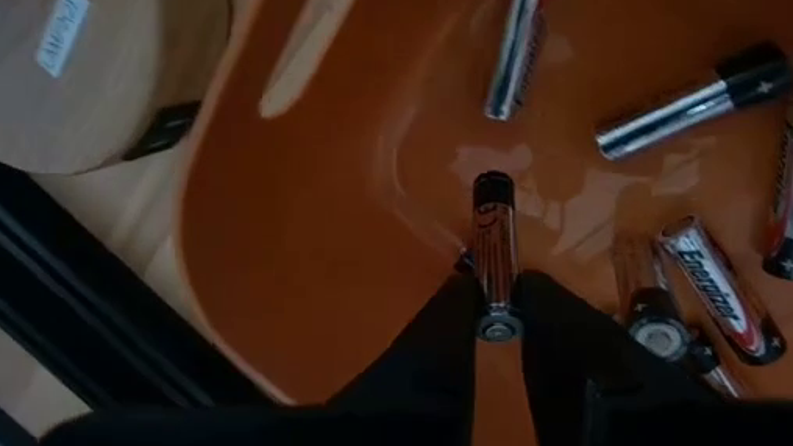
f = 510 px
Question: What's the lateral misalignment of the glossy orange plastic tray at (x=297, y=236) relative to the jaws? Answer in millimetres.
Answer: Looks like 50 mm to the left.

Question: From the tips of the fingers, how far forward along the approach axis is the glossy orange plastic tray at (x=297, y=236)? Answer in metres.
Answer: Approximately 0.032 m.

